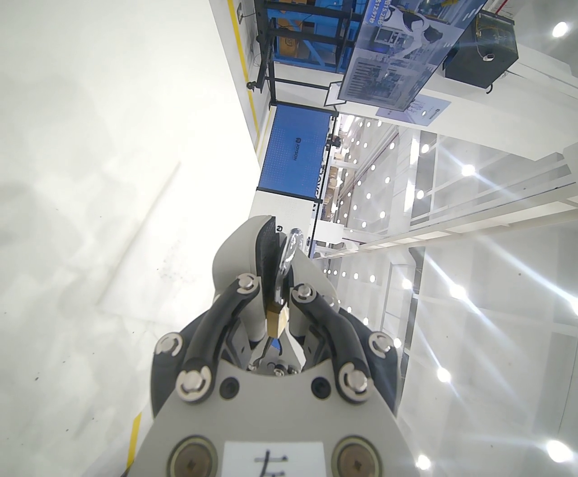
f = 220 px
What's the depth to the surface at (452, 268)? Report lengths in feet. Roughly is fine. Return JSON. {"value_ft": 13}
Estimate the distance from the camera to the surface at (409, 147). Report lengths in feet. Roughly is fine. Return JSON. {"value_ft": 15}
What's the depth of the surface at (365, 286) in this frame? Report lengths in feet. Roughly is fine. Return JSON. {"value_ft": 19}
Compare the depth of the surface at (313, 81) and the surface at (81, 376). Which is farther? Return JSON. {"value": "surface at (313, 81)"}
